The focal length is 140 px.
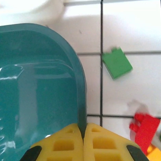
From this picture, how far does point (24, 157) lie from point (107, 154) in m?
0.034

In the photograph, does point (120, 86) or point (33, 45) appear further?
point (120, 86)

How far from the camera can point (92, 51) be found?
22.7 cm

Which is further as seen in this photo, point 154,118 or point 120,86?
point 120,86

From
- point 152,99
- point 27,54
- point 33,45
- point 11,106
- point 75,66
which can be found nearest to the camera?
point 75,66

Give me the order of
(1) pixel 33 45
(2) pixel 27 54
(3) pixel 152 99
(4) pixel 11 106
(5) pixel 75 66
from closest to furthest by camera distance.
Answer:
(5) pixel 75 66
(1) pixel 33 45
(2) pixel 27 54
(4) pixel 11 106
(3) pixel 152 99

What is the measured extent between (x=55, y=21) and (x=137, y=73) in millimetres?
172

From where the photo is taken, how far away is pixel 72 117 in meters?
0.155

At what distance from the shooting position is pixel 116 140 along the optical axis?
0.066 m

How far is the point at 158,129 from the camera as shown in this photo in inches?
7.49

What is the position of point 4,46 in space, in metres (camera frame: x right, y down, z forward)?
(-0.074, -0.033, 0.130)

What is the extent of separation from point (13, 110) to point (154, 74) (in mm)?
207

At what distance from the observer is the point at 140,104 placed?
7.89 inches

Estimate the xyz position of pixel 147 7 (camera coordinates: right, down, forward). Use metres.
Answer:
(0.113, -0.123, 0.228)

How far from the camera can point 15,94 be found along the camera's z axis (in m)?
0.169

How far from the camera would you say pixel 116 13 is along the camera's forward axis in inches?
9.20

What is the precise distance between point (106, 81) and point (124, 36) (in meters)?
0.082

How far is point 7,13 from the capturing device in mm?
200

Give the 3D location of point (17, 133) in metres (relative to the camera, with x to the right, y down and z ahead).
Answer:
(-0.080, 0.067, 0.168)

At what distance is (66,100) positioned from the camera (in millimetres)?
158

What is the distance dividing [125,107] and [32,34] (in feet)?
0.534

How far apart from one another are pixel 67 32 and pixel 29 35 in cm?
14.4

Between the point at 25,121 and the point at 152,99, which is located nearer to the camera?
the point at 25,121
